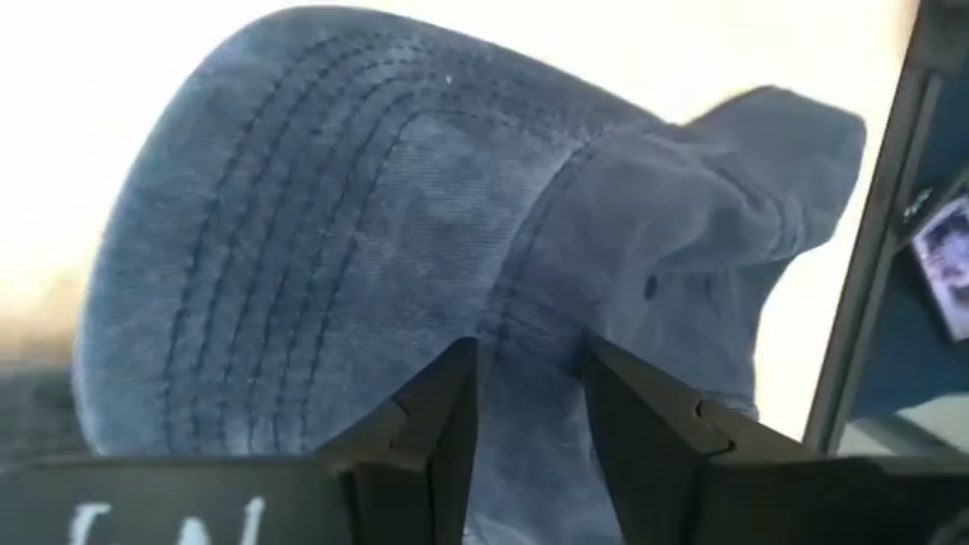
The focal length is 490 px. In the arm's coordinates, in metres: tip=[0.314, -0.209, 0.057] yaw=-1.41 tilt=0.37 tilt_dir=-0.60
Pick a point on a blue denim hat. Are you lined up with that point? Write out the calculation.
Blue denim hat: at (398, 194)
Where the gripper would land: (471, 317)
Gap right in the image ≈ -0.028 m
Gap up in the image ≈ 0.038 m
Image right, in the arm's axes = (cos(yaw), sin(yaw)) = (cos(-1.41), sin(-1.41)) = (0.160, -0.987)
Image up, in the arm's axes = (-sin(yaw), cos(yaw)) = (0.987, 0.160)
Move = gap right * image right + gap up * image up = -0.028 * (0.160, -0.987) + 0.038 * (0.987, 0.160) = (0.033, 0.034) m
Target = tip + move = (0.314, -0.209) + (0.033, 0.034) = (0.347, -0.175) m
Distance to move = sqrt(0.033^2 + 0.034^2) = 0.047 m
Lined up (within 0.02 m)? 0.047 >= 0.02, so no
